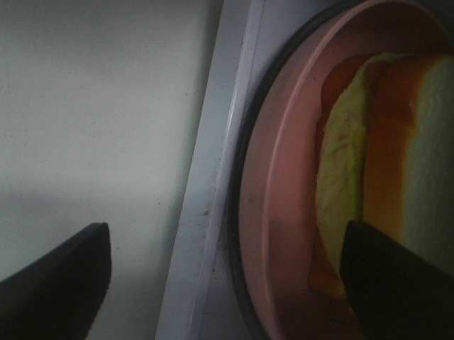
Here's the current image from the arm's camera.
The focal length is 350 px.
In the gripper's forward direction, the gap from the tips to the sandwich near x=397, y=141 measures 5 centimeters.
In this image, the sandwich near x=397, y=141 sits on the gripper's right.
